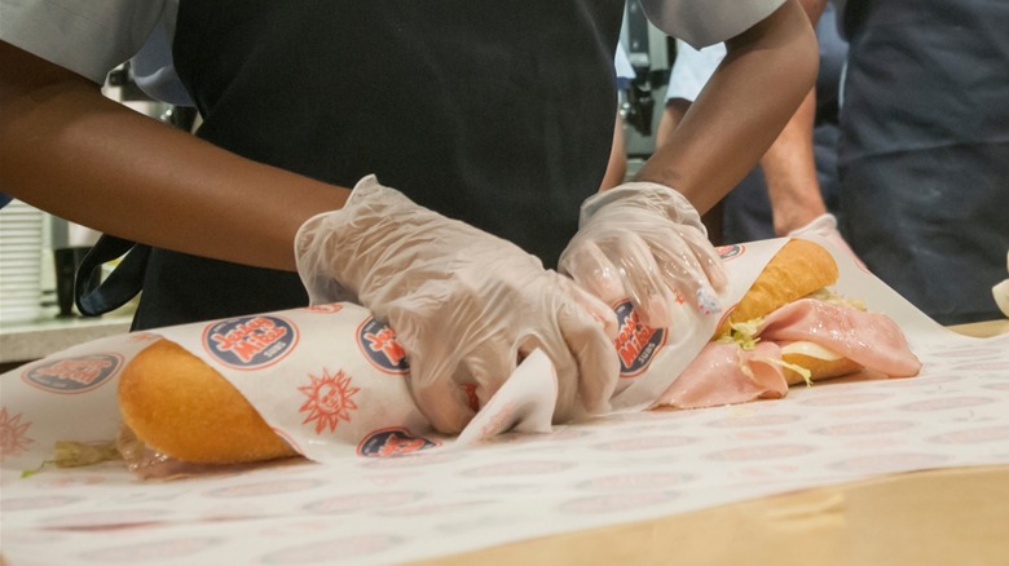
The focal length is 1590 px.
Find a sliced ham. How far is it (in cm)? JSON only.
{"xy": [779, 332], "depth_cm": 81.3}
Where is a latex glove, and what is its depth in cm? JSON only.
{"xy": [458, 303], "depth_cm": 69.5}
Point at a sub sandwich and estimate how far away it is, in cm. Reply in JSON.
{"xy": [714, 376], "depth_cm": 76.3}
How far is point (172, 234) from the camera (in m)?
0.75
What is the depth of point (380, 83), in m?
0.82
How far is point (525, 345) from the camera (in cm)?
70.0
